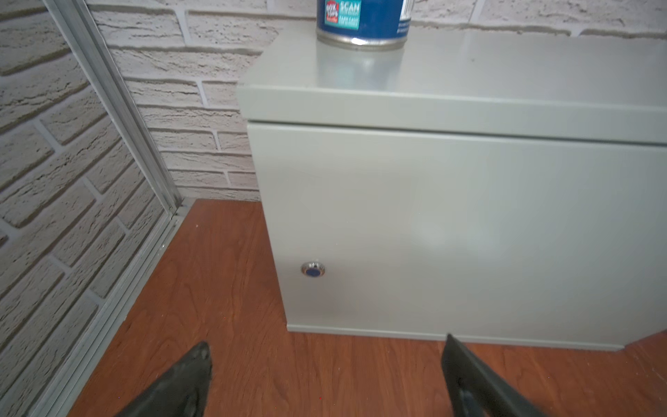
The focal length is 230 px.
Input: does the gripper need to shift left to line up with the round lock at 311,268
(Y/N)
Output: Y.
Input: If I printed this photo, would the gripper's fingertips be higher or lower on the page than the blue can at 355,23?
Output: Lower.
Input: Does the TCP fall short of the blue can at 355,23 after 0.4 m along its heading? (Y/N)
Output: N.
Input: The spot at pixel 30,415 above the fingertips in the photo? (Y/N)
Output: N.
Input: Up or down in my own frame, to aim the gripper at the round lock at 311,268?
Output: Down.
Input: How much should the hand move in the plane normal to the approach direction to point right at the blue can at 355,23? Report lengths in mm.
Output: 25 mm to the right, 133 mm up.
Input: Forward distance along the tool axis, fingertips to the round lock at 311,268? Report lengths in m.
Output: Approximately 0.144 m.
